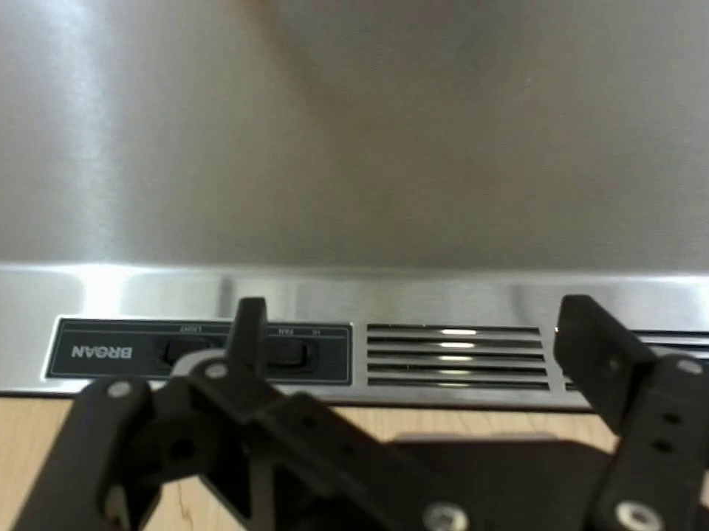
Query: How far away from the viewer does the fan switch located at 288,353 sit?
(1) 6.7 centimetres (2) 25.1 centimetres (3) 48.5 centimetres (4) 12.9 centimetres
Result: (2) 25.1 centimetres
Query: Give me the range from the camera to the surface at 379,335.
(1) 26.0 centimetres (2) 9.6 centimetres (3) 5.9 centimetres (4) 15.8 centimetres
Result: (1) 26.0 centimetres
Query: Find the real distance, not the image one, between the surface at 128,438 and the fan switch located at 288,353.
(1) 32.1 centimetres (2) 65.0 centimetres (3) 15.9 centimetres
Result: (3) 15.9 centimetres
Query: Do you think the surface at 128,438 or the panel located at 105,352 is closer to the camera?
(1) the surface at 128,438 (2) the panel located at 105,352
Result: (1) the surface at 128,438
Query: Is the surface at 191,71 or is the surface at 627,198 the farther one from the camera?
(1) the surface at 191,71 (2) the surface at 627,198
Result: (2) the surface at 627,198
